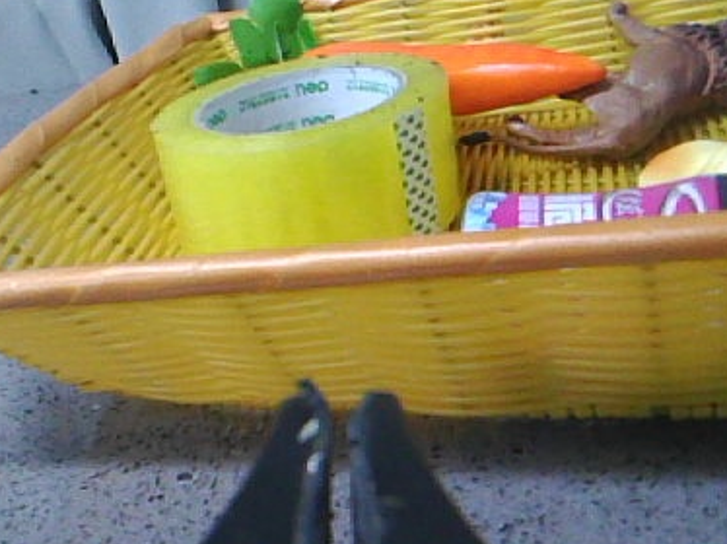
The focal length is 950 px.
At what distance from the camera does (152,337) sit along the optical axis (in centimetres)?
23.9

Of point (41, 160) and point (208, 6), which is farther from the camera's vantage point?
point (208, 6)

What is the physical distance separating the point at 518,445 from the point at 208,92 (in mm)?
200

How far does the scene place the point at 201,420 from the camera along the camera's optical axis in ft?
0.920

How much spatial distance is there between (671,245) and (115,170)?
247mm

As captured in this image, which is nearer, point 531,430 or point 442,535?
point 442,535

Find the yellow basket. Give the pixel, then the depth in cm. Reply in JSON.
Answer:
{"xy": [339, 342], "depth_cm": 22.5}

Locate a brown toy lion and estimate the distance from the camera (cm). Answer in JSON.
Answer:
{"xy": [679, 84], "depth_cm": 37.0}

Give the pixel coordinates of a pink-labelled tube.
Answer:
(611, 204)

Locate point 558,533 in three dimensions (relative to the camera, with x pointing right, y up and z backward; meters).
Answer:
(0.043, -0.058, -0.220)

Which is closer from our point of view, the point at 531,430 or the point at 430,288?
the point at 430,288

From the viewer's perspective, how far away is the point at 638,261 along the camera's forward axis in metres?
0.183

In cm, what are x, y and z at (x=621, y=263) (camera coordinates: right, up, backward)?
(4.9, 0.2, -18.4)

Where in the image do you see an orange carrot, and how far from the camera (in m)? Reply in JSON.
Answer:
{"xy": [465, 70], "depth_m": 0.377}

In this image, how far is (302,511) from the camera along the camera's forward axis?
86 millimetres

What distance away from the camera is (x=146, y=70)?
1.378 ft

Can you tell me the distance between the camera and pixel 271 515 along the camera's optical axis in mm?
86

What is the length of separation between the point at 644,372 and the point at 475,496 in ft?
0.165

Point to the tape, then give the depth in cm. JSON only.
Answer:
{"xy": [304, 152], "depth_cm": 30.7}

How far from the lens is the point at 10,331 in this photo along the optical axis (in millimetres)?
248

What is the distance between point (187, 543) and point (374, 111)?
0.152 metres

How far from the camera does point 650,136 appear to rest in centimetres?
36.2
